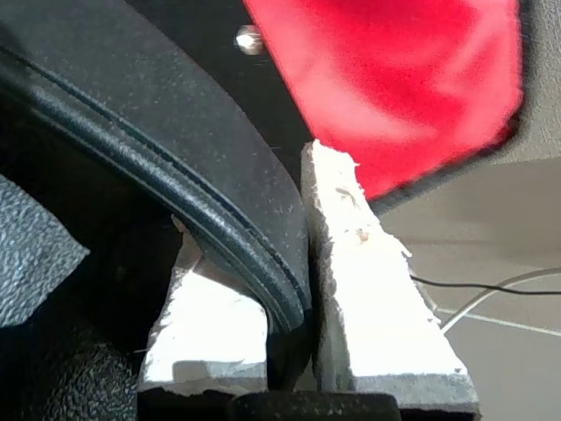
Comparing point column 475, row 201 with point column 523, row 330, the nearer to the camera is point column 475, row 201.
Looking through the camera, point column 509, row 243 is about 0.454 m away.
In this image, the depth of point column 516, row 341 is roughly 0.608 m.
